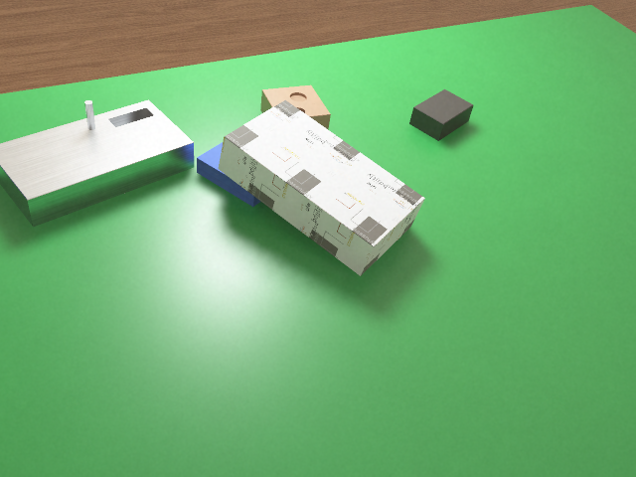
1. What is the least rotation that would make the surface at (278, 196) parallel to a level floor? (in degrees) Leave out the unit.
90
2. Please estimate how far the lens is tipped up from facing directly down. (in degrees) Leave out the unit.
47
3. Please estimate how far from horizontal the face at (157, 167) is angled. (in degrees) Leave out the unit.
90
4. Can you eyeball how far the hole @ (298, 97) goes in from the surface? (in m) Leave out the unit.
0.004
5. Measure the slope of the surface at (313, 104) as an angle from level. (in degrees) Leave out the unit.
0
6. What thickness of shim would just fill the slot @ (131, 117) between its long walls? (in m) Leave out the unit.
0.019
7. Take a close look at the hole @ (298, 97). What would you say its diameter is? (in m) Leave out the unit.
0.022
